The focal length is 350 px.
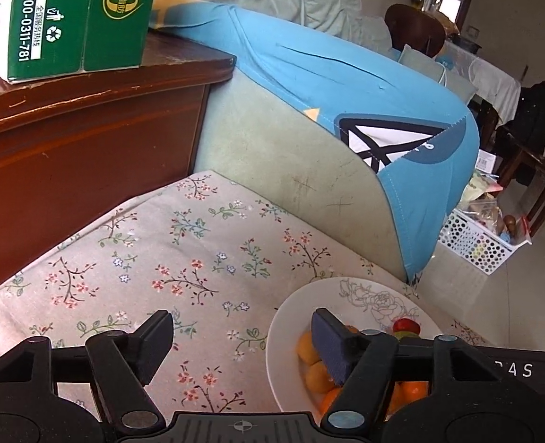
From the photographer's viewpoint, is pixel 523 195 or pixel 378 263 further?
pixel 523 195

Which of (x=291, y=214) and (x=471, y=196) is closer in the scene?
(x=291, y=214)

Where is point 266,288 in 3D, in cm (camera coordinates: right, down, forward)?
(-0.5, 6.5, 34.0)

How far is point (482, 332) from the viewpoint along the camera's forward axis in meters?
0.918

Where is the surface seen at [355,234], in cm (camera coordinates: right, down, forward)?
(9.8, 1.5, 40.7)

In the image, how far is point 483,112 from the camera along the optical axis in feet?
7.440

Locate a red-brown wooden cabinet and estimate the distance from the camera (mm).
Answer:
[31,151], 226 mm

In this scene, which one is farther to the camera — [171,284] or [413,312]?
[413,312]

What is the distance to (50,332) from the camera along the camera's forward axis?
0.752ft

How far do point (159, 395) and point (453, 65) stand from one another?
2.414m

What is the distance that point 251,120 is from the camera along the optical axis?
0.414 meters

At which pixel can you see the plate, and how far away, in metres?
(338, 298), 0.341 metres

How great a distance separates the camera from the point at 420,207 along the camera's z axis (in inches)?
13.93

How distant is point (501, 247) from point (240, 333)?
1.163m

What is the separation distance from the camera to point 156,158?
0.384 meters

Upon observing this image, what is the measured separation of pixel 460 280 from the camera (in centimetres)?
109.8

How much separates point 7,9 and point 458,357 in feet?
0.940

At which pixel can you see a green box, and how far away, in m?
(64,0), 0.167 m

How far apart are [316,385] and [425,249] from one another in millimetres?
215

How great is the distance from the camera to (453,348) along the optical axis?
0.286 ft

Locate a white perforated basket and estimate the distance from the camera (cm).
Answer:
(475, 241), 112.8 cm
